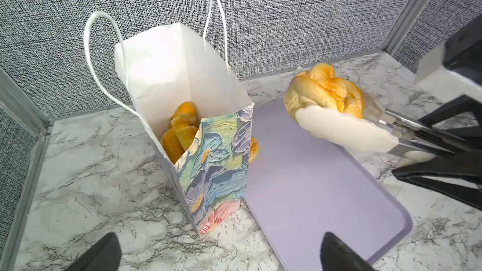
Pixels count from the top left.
<question>What is the fingertip distance to the lilac tray at <312, 193>, in cm? Roughly is fine. Tell me briefly.</question>
<answer>The lilac tray at <312, 193> is located 39 cm from the end effector's fingertips.</answer>
